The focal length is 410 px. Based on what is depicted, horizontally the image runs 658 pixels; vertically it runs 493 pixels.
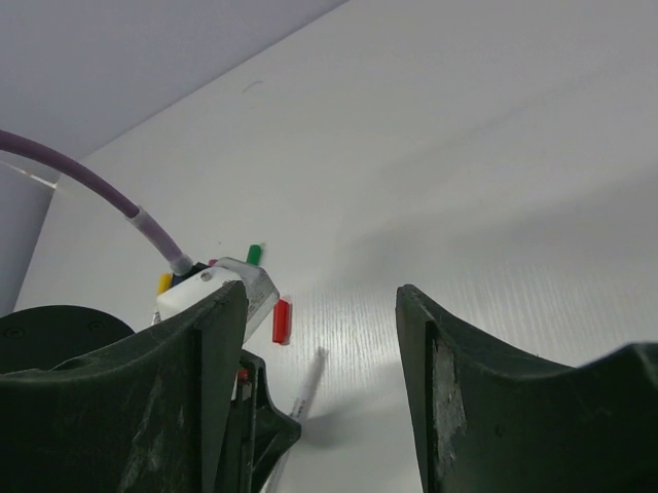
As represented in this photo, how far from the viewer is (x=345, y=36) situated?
51.9 centimetres

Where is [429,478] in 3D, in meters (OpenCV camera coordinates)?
(0.025, 0.062, 0.107)

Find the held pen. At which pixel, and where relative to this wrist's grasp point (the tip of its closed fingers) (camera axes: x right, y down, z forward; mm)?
(309, 378), offset (-20, 99, 198)

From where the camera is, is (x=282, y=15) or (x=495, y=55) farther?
(x=282, y=15)

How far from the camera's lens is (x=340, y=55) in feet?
1.668

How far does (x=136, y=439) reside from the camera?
73 mm

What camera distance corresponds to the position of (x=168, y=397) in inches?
3.41

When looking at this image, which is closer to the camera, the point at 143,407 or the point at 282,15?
the point at 143,407

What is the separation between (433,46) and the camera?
0.435m

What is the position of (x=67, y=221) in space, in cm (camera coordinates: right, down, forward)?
(-47.7, -3.9, 70.8)

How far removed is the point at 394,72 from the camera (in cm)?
44.8

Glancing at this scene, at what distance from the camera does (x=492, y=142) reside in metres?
0.352

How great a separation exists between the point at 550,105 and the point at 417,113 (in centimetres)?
12.1

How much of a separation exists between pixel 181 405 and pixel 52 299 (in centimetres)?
67.0

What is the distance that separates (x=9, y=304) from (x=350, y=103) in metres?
0.705

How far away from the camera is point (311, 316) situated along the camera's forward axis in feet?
1.222

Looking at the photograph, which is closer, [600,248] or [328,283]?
[600,248]

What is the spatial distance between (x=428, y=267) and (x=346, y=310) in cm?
8.0
